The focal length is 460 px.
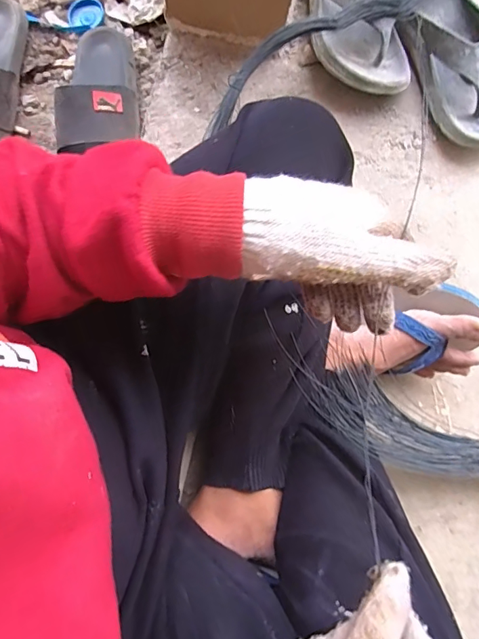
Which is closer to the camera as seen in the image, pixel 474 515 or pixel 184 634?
pixel 184 634

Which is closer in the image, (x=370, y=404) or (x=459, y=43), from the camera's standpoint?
(x=370, y=404)

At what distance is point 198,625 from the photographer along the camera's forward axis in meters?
0.356

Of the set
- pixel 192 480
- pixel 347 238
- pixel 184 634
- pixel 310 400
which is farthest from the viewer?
pixel 192 480

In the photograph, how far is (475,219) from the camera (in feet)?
1.934

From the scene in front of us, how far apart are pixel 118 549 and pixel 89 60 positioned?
2.071ft

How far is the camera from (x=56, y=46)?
2.206ft

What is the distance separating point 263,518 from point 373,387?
0.171m

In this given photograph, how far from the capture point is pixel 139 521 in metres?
0.350

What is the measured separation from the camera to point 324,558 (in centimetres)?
37.9

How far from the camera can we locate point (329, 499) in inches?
15.89

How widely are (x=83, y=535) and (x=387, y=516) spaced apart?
0.245 meters

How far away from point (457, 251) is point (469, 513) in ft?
1.000

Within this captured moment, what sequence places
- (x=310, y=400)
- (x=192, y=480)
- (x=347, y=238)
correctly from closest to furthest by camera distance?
(x=347, y=238) < (x=310, y=400) < (x=192, y=480)

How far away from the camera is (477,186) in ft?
1.960

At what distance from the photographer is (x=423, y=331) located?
0.467m

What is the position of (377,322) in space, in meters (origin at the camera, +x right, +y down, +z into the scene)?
(0.093, 0.002, 0.312)

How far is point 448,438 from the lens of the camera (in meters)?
0.499

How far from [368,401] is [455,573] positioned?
0.220 m

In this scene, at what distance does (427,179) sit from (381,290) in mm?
365

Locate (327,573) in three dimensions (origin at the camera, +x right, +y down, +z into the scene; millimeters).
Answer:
(68, 197, 371)

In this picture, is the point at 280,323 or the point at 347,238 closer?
the point at 347,238

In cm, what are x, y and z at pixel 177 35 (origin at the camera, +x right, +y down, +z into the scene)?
(-8.8, -40.1, 62.0)
